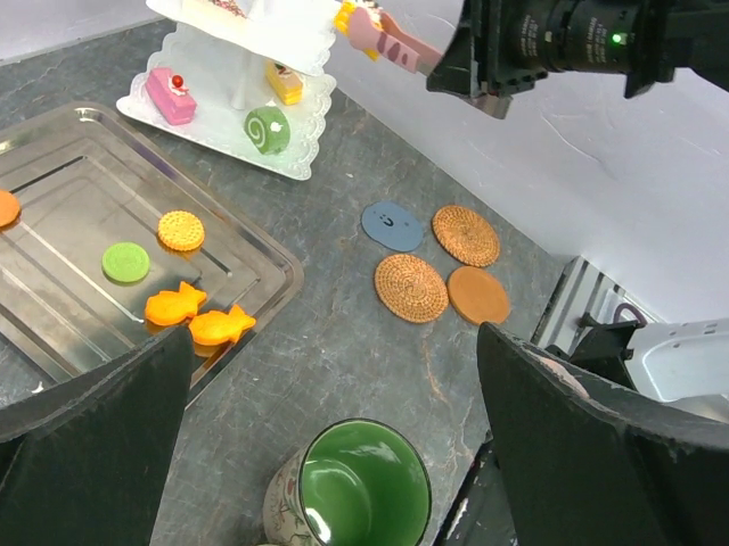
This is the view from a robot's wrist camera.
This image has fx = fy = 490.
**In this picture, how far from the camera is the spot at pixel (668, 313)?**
That's 77.6 cm.

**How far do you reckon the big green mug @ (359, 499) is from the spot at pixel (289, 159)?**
Estimated: 41.8 cm.

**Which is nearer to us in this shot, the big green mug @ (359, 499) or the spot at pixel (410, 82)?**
The big green mug @ (359, 499) is the nearer one.

